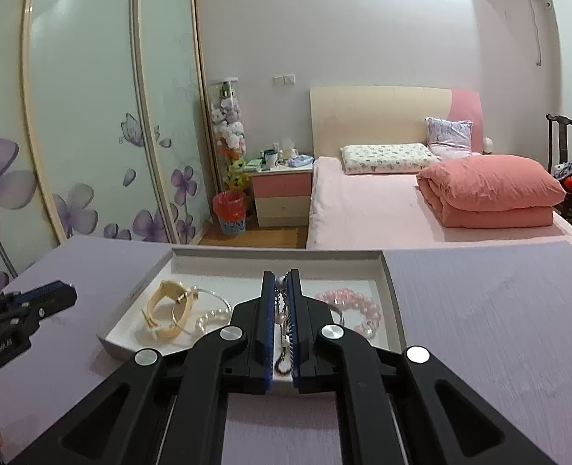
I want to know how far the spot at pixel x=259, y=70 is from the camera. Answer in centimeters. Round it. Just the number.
196
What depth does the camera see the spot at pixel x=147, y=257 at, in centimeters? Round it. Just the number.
48
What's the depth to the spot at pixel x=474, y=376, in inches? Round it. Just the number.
8
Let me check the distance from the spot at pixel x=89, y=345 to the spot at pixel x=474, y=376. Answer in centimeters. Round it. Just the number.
45
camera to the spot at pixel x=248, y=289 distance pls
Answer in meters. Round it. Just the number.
0.38
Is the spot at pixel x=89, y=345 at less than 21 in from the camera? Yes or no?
yes
